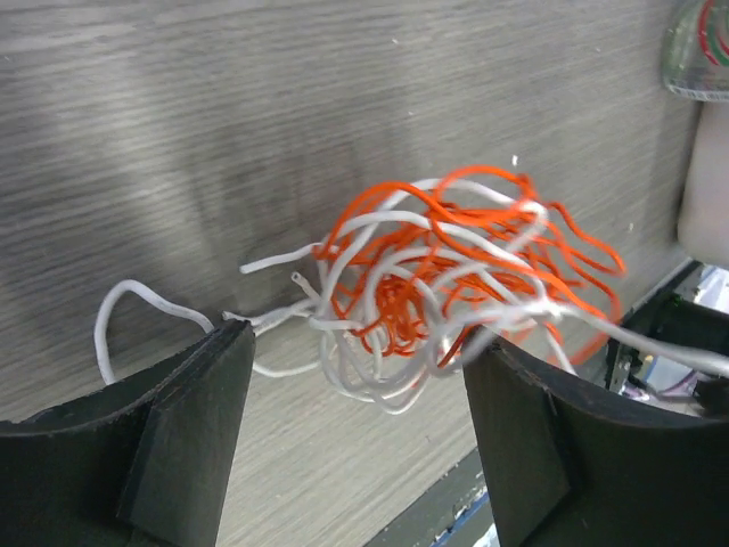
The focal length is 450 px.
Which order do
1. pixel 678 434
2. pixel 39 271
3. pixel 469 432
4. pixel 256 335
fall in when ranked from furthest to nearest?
pixel 469 432 > pixel 256 335 > pixel 39 271 > pixel 678 434

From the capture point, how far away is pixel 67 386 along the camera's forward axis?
12.4 centimetres

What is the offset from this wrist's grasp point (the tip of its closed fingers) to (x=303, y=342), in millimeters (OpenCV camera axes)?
(-21, 8, 24)

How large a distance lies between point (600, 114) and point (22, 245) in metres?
0.284

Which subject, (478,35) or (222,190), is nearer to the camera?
(222,190)

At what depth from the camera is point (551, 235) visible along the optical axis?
269 mm

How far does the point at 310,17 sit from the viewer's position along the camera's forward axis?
0.435ft

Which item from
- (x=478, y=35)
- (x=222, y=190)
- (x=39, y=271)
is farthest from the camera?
(x=478, y=35)

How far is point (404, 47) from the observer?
158mm

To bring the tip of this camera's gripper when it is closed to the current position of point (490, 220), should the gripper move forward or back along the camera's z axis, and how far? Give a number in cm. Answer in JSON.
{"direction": "back", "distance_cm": 1.9}

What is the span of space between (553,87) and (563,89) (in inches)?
0.41

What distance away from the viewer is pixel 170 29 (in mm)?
111

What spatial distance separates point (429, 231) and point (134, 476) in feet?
0.320

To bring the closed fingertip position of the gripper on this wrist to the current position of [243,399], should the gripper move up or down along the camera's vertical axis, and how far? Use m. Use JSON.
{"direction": "down", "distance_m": 0.019}

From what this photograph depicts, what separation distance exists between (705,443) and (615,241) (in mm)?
334

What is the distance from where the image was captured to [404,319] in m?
0.135

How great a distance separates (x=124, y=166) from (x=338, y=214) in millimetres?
72

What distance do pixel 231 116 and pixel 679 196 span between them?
0.420 m

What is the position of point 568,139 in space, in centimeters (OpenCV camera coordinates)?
(11.3, -7.6, 24.7)

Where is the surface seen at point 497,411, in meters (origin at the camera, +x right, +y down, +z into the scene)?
(0.032, 0.033, 0.107)

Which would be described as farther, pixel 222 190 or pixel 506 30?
pixel 506 30

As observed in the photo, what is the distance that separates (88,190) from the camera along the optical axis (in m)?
0.111

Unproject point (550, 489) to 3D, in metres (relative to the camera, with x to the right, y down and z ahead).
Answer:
(0.033, 0.038, 0.078)

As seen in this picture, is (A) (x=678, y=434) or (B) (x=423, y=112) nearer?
(A) (x=678, y=434)

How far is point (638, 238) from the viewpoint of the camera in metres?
0.366

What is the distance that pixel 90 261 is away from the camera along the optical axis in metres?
0.117

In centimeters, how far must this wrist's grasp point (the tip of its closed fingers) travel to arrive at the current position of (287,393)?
4.8
